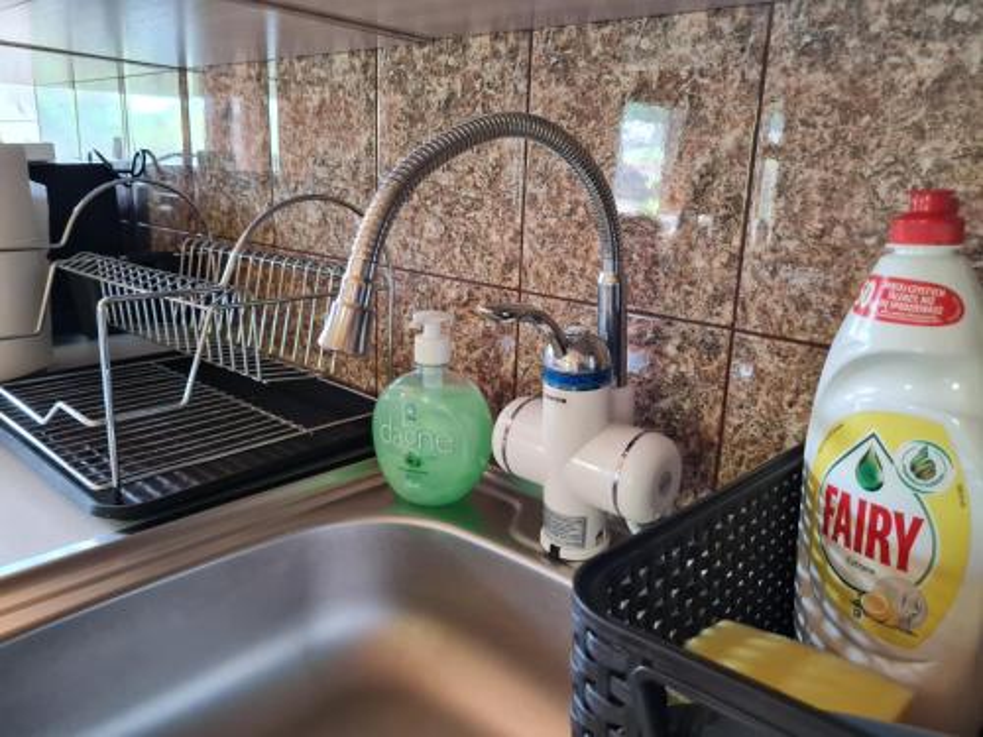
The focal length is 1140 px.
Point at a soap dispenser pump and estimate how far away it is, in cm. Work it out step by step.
Pixel: (431, 423)
Edges: (431, 311), (433, 506)
Size in the image = sqrt((433 - 431)^2 + (506 - 311)^2) = 195 px
Real size: about 15.9 cm
Distance from the camera = focal length * real size / size in the image = 1140 * 15.9 / 195 = 93.0 cm
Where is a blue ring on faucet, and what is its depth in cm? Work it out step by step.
Pixel: (577, 380)
Edges: (543, 380), (610, 380)
Size in the image = 610 - 543 = 67 px
Real size: about 4.8 cm
Distance from the camera = focal length * real size / size in the image = 1140 * 4.8 / 67 = 81.7 cm
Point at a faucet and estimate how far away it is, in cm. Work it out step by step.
Pixel: (575, 360)
Edges: (425, 144), (634, 525)
Size in the image = sqrt((634 - 425)^2 + (525 - 144)^2) = 435 px
Real size: about 31.4 cm
Distance from the camera = focal length * real size / size in the image = 1140 * 31.4 / 435 = 82.3 cm
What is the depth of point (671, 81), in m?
0.842
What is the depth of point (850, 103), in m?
0.755
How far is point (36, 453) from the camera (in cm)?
96.7
